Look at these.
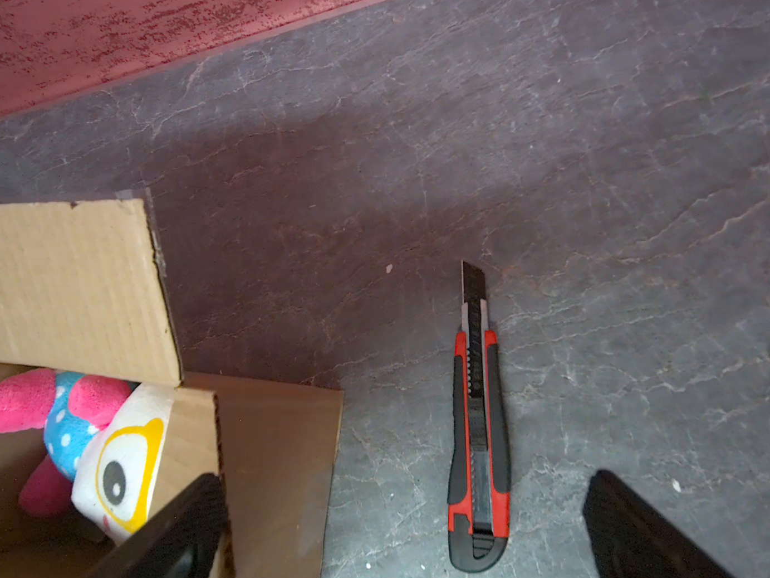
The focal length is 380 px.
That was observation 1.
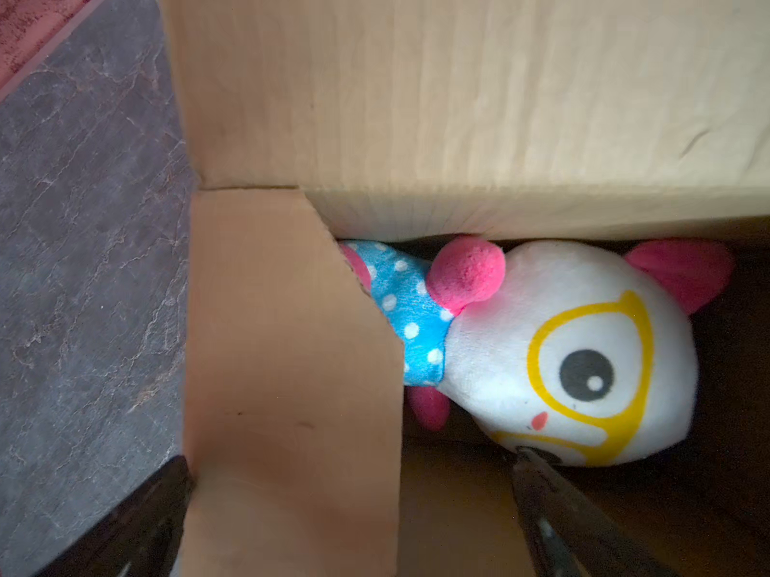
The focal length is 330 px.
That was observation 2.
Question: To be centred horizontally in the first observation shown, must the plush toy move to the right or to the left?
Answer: Right

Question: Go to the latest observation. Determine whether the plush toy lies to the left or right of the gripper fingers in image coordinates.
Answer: Right

